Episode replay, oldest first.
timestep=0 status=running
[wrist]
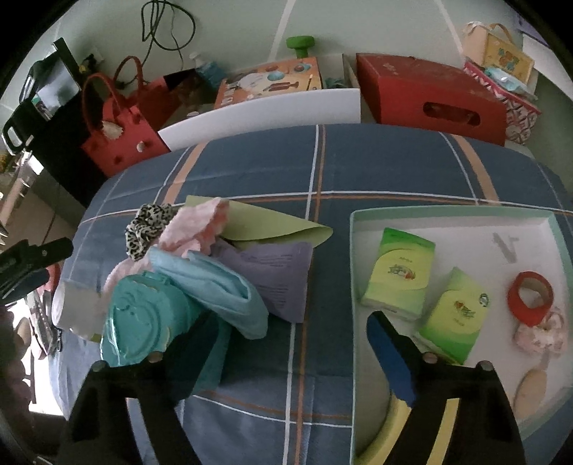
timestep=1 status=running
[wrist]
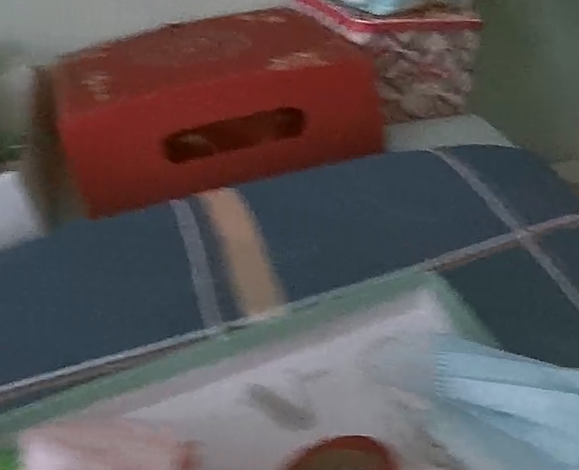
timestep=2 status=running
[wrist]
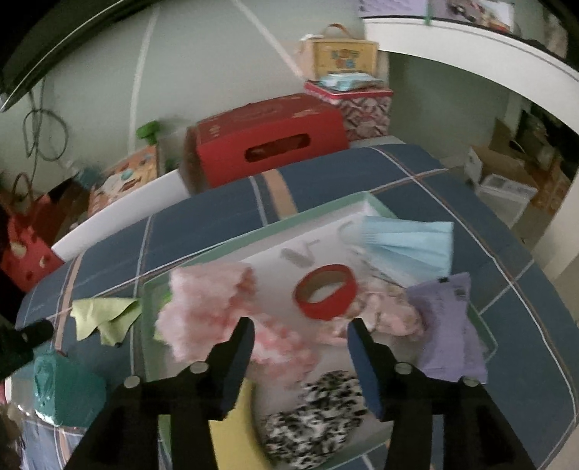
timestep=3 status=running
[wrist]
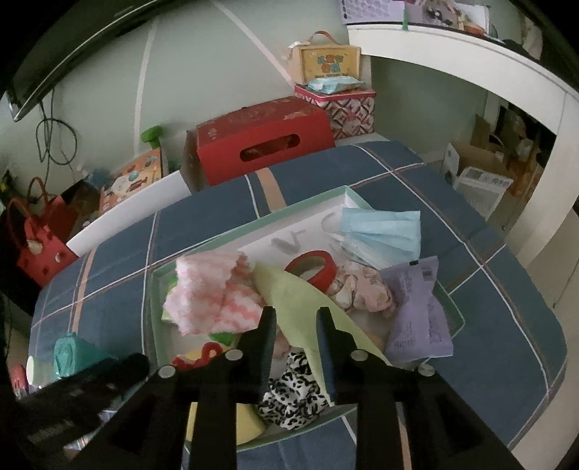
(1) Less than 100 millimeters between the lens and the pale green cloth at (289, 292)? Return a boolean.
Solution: false
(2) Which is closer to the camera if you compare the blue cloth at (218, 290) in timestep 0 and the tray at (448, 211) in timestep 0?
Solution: blue cloth
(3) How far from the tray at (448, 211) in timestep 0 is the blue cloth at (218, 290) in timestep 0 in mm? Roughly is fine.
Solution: 195
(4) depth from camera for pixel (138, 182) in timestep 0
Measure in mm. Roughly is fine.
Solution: 334
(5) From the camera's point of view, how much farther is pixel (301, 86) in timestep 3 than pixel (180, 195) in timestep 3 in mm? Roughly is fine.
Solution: 114
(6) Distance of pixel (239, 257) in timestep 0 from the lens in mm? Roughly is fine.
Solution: 169
